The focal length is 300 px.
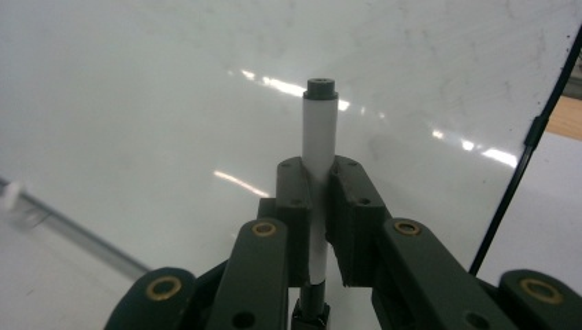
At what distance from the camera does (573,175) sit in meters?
0.25

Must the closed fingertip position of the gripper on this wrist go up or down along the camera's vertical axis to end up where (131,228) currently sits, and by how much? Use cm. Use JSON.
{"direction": "down", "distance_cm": 3.3}

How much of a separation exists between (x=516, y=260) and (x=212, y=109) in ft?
0.76

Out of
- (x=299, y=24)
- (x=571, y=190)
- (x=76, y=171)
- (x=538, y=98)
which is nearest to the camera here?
(x=538, y=98)

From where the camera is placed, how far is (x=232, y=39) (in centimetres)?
16.2

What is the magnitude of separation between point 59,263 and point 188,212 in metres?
0.12

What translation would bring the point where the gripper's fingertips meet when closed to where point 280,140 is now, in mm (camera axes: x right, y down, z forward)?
(-14, -19, 42)

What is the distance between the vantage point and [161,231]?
6.93 inches

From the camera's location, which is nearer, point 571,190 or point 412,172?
point 412,172

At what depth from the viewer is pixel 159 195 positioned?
17.6cm

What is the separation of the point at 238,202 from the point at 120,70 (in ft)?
0.37

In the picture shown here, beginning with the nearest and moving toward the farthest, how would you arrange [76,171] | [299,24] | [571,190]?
[299,24], [76,171], [571,190]

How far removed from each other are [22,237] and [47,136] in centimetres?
8.5

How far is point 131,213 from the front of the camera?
183 mm

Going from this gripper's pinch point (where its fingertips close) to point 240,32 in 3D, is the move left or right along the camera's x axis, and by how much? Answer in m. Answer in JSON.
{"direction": "left", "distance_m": 0.036}

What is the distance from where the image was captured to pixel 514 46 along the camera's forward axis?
12.4 cm

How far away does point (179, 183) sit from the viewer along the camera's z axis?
17.2 cm

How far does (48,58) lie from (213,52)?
0.13 meters

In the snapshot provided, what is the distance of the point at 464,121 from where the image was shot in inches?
5.11

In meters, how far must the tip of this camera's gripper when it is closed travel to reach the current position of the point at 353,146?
0.04

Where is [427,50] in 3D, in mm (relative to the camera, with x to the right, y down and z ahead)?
(62, -51, 134)

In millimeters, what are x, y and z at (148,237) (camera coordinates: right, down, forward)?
(-85, 44, 179)

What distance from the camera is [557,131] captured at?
0.939 feet

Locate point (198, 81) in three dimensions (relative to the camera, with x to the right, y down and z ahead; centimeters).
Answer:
(-5.2, -4.7, 16.8)

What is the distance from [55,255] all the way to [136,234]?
0.09m

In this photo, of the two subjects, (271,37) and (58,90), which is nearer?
(271,37)

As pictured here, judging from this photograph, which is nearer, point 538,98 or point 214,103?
point 538,98
